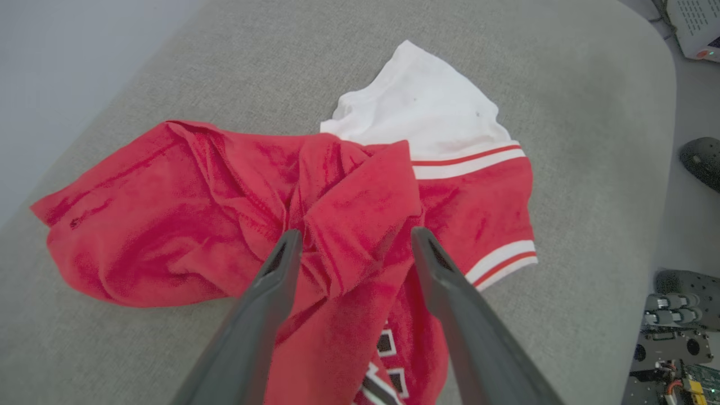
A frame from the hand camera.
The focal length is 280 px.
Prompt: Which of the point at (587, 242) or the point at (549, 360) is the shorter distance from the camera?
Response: the point at (549, 360)

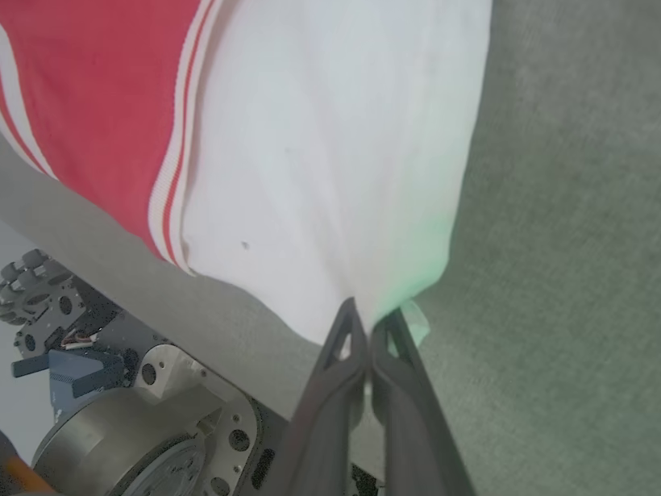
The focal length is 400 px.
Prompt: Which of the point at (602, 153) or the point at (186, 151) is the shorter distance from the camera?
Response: the point at (602, 153)

